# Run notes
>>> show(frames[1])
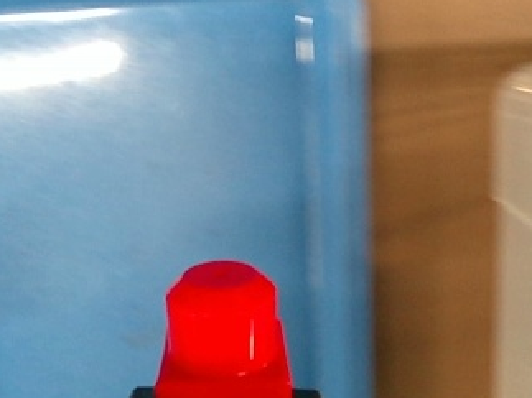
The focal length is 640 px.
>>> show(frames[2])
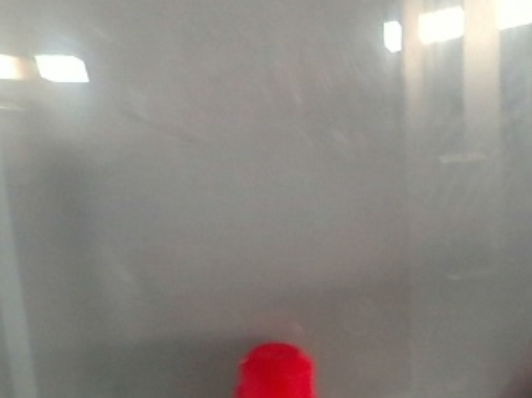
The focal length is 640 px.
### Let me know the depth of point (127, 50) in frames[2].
0.23 meters or so.

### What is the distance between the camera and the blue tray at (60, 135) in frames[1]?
Close to 0.33 meters.

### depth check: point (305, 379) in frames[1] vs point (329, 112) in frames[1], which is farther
Point (305, 379) in frames[1] is the more distant one.

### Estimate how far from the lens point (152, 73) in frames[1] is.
That's 0.33 meters.

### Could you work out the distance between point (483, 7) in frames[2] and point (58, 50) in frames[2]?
That's roughly 0.15 meters.

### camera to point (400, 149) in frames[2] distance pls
It's about 0.24 meters away.

